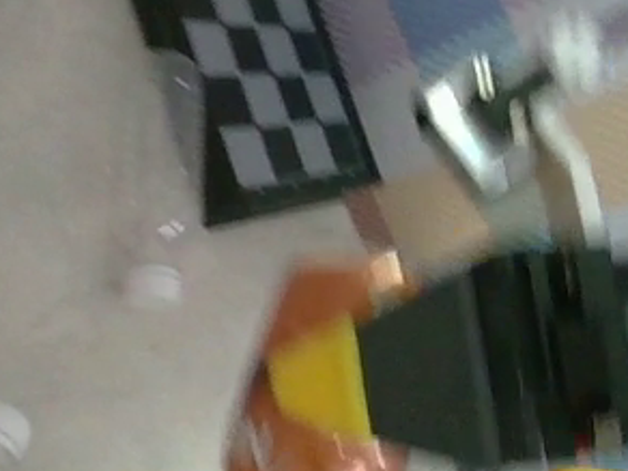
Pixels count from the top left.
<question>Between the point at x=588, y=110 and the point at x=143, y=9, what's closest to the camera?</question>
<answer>the point at x=143, y=9</answer>
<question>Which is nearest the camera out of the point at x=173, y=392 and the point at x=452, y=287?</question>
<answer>the point at x=452, y=287</answer>
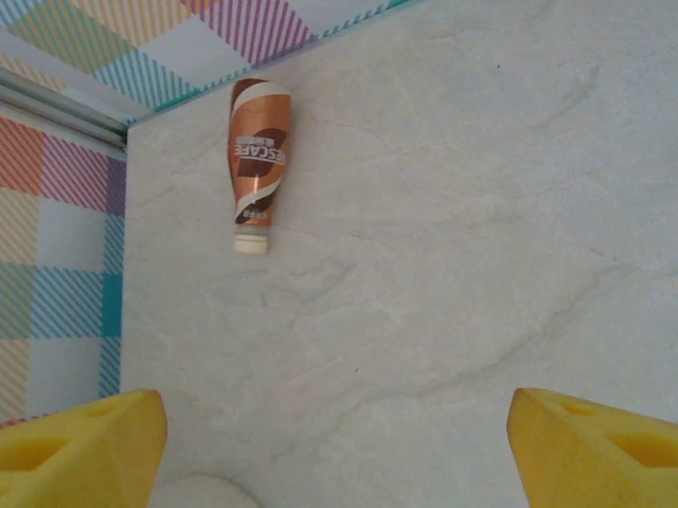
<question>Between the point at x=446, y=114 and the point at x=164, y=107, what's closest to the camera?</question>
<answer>the point at x=446, y=114</answer>
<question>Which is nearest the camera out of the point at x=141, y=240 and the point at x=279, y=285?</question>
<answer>the point at x=279, y=285</answer>
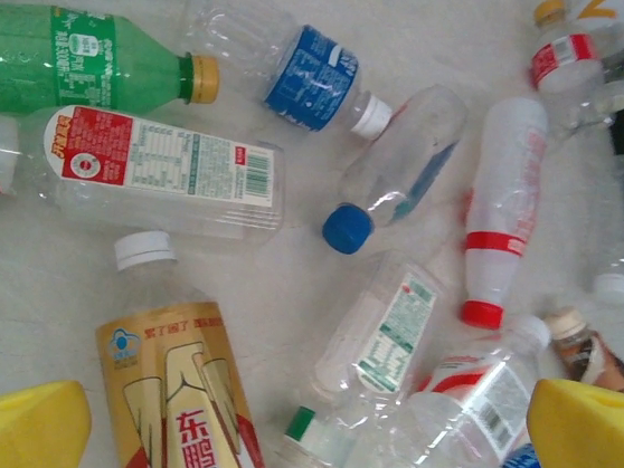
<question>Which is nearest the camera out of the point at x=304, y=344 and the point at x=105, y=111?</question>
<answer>the point at x=105, y=111</answer>
